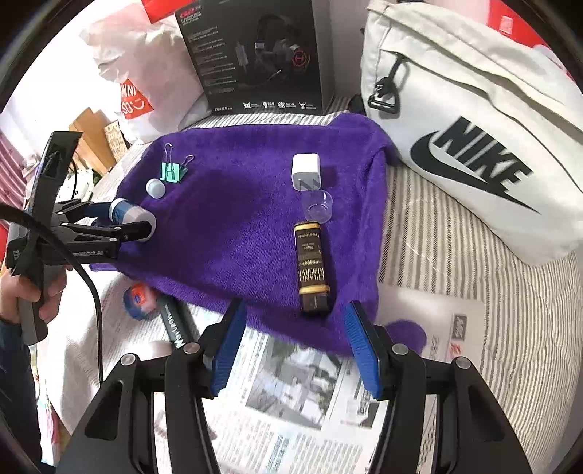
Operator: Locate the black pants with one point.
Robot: Not in view
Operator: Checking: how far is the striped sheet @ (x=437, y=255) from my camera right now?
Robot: 6.9 in
